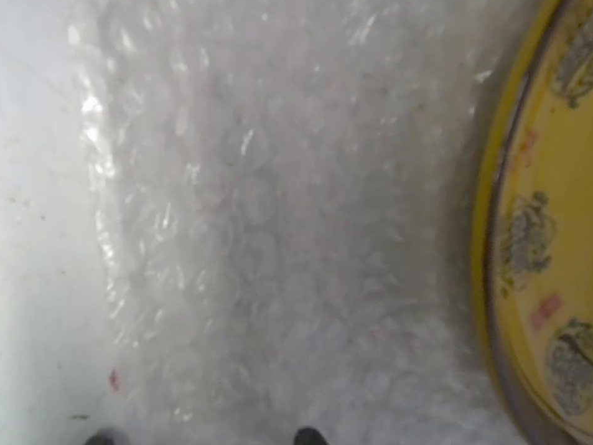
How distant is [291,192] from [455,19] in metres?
0.051

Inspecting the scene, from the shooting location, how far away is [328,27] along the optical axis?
0.094 m

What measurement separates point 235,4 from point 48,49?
0.126 feet

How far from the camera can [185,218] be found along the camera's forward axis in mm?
89

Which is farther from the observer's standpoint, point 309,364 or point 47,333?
point 309,364

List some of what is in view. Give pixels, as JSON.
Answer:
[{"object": "clear bubble wrap sheet", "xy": [254, 177]}]

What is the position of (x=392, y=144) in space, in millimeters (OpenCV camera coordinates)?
(21, -17, 105)

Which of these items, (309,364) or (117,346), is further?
(309,364)

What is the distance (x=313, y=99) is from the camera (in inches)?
3.75

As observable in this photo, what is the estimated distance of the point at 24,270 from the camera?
7.7cm

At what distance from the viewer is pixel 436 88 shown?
106mm

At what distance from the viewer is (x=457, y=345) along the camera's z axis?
0.406 ft

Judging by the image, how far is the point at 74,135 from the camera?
76 mm

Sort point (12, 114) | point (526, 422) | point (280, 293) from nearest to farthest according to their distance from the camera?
point (12, 114) < point (280, 293) < point (526, 422)

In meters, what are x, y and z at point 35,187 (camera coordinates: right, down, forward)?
(-0.053, -0.007, 0.075)

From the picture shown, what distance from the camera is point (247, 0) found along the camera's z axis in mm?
86

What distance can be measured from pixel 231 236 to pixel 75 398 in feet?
0.162

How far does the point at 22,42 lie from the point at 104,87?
0.055 feet
